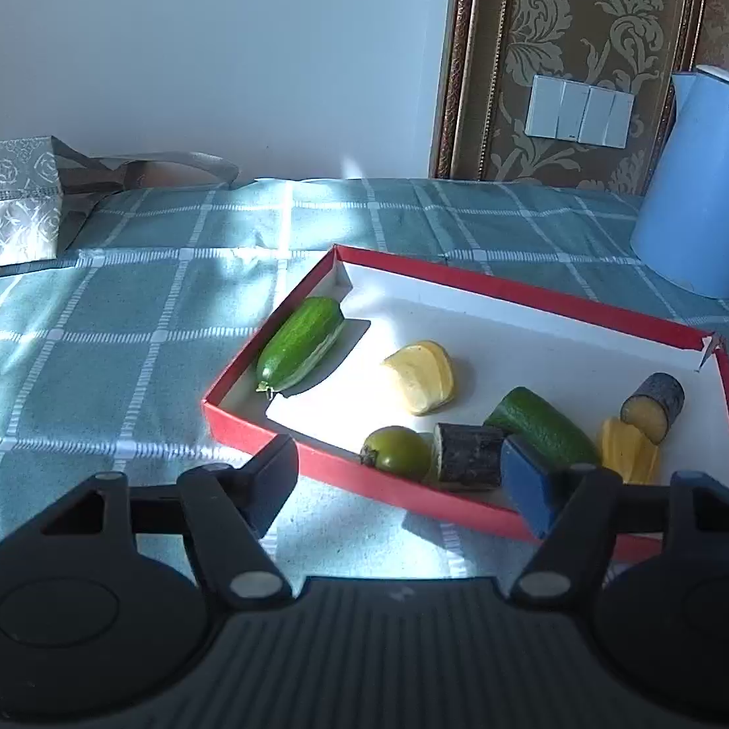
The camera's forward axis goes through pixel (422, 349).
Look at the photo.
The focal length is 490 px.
Q1. I need the 3D location of the cucumber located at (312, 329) in the camera's coordinate frame (x right, y down, z forward). What is it in cm?
A1. (-5.5, 0.3, 30.1)

Q2. Write the position of the blue kettle relative to the camera as x, y, z, in cm, using the axes x right, y down, z forward.
A2. (31.2, -11.2, 42.2)

